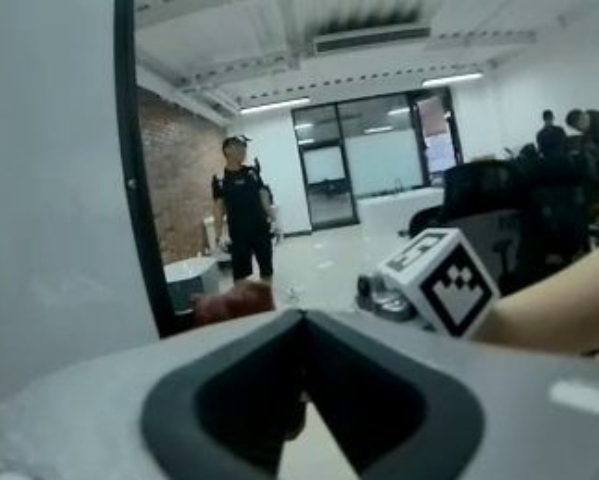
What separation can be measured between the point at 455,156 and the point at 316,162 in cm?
262.9

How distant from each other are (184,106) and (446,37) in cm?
400.4

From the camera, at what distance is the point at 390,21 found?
2697mm

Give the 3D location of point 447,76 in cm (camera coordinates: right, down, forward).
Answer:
(267.5, -277.7, 407.7)

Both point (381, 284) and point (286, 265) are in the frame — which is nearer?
point (381, 284)

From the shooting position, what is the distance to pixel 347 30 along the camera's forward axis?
281.6cm

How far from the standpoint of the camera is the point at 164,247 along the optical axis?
2.758 m

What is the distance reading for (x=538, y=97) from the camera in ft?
11.582

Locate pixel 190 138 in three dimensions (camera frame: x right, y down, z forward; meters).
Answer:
(-1.505, -1.351, 3.494)

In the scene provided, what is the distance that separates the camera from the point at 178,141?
10.385ft

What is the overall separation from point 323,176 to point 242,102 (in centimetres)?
195.3

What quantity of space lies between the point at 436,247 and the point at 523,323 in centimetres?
11.0

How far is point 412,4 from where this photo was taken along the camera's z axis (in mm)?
2344

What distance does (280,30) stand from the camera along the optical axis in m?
2.607

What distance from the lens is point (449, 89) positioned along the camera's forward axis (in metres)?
4.291

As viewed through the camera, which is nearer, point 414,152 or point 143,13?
point 143,13

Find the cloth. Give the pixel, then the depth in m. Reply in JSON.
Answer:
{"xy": [236, 303], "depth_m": 0.192}

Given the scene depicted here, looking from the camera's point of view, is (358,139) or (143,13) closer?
(143,13)
